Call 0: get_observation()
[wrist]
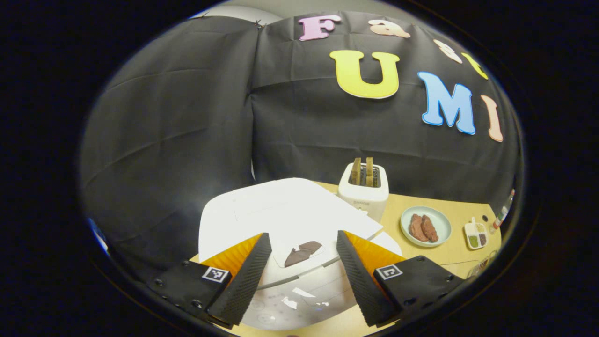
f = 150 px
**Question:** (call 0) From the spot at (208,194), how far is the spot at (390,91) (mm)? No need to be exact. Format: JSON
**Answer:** {"value_mm": 1099}

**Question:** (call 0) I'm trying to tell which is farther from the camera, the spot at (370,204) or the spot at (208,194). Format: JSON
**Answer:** {"value": "spot at (208,194)"}

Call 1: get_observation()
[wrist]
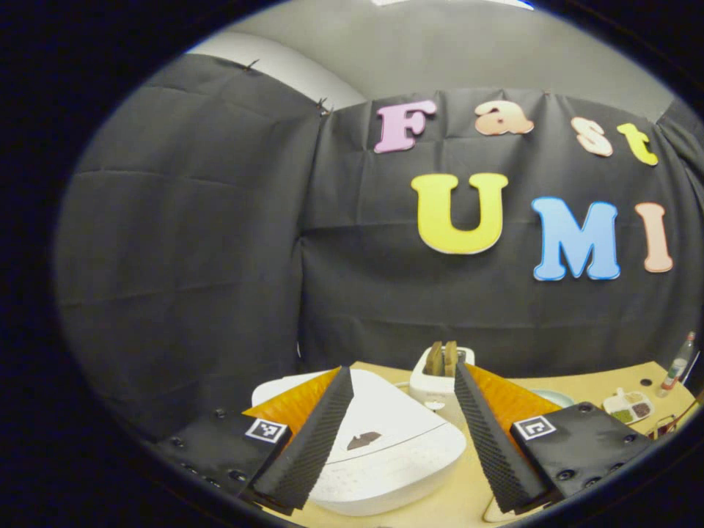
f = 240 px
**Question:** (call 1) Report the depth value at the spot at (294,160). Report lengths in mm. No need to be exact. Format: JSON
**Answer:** {"value_mm": 1036}

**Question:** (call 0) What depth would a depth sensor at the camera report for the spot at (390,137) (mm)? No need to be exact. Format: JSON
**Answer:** {"value_mm": 579}

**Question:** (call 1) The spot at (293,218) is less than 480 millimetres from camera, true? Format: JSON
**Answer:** {"value": false}

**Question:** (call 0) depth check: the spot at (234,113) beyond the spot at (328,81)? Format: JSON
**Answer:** {"value": true}

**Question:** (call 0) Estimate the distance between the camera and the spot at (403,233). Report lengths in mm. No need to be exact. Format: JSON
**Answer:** {"value_mm": 339}

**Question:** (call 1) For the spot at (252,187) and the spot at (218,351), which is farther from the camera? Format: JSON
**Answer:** {"value": "spot at (252,187)"}

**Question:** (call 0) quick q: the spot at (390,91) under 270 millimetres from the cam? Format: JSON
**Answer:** {"value": false}

